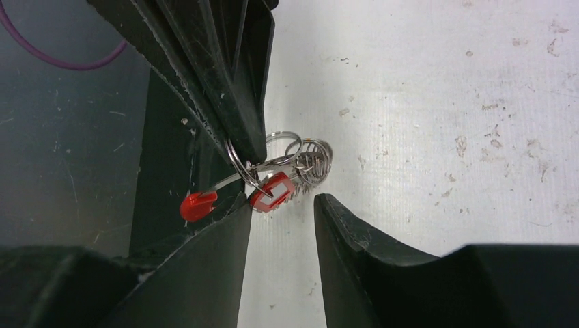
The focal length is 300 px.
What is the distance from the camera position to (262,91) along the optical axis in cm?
14.1

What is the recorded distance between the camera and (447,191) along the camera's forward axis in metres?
0.294

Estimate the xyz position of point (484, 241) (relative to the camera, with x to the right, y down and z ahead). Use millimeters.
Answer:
(188, 75, 280)

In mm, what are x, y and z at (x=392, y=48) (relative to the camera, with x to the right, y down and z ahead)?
(118, -128, 329)

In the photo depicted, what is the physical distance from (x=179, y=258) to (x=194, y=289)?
0.011 metres

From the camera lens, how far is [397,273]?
1.70 inches

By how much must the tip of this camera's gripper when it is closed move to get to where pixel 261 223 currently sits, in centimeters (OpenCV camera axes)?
(-2.6, 4.8, 17.5)

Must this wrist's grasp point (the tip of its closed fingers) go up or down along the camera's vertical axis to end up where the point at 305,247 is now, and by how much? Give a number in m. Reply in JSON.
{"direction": "down", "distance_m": 0.070}

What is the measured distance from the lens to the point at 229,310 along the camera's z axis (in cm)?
9.7

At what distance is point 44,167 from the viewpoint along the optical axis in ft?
1.283

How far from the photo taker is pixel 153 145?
1.194ft

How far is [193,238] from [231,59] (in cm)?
7.2

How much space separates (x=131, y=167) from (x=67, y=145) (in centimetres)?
10.6

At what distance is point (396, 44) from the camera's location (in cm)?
32.9

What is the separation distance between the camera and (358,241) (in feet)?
0.276

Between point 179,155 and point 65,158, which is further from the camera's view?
point 65,158

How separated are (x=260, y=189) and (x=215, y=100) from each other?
4.6 cm

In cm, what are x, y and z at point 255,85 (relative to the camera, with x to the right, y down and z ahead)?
(-1.5, -3.7, 14.2)

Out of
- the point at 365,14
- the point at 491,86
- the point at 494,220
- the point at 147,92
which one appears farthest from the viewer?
the point at 147,92

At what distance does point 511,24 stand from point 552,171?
15.9 cm

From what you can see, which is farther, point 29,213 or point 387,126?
point 29,213

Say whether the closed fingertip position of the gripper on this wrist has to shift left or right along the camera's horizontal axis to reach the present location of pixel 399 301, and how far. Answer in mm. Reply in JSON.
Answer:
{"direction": "right", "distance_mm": 21}

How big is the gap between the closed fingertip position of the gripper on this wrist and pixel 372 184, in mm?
184

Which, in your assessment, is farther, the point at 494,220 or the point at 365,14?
the point at 365,14

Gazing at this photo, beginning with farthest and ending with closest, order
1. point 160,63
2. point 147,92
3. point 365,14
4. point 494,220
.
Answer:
point 147,92, point 365,14, point 494,220, point 160,63

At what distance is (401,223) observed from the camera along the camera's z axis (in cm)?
29.7

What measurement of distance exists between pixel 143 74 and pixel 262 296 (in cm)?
31.2
